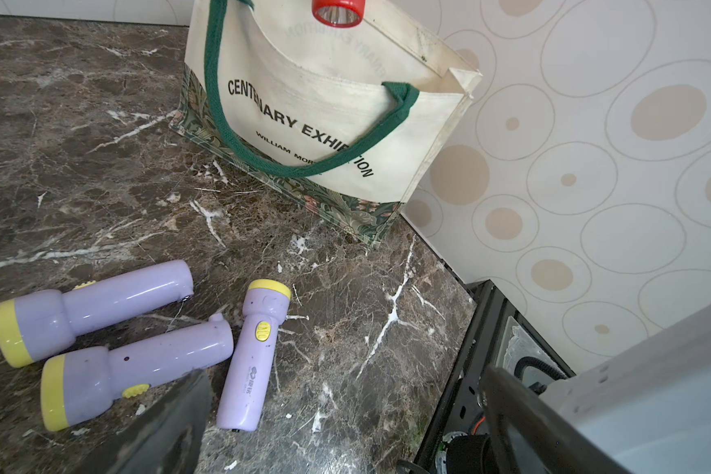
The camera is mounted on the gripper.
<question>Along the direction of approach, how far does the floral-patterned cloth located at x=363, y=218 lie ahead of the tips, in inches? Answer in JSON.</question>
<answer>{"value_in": 12.2}</answer>
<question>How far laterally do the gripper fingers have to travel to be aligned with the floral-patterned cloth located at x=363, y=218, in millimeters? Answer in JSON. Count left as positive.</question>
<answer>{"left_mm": -28}</answer>
